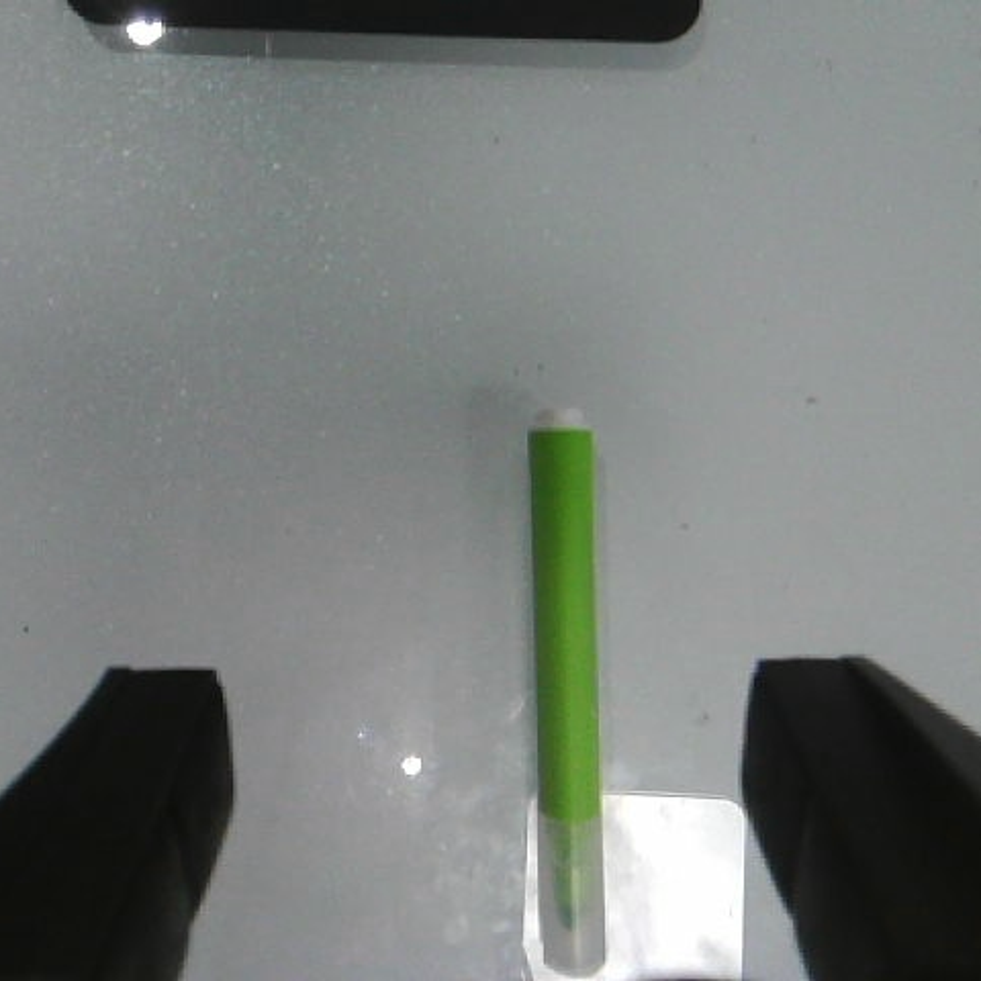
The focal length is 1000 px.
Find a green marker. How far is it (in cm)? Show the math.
Pixel: (569, 816)
Edge pixels: (538, 693), (597, 692)
Size in the image = sqrt((597 - 538)^2 + (693 - 692)^2) = 59 px
Physical size: about 1.4 cm
Depth = focal length * physical size / size in the image = 1000 * 1.4 / 59 = 23.7 cm
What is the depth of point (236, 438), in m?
0.256
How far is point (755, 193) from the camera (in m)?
0.259
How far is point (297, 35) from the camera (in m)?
0.260
